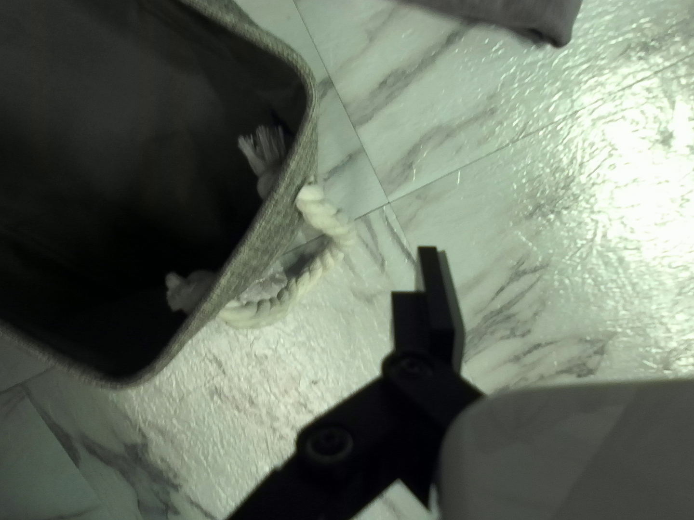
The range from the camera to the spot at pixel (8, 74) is 35.1 cm.
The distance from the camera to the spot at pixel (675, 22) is 34.5 cm.
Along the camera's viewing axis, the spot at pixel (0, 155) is 36.0 cm out.
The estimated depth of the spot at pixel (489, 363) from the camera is 39.6 cm.
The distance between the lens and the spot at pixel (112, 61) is 35.0 cm.
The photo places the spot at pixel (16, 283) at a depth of 34.6 cm.
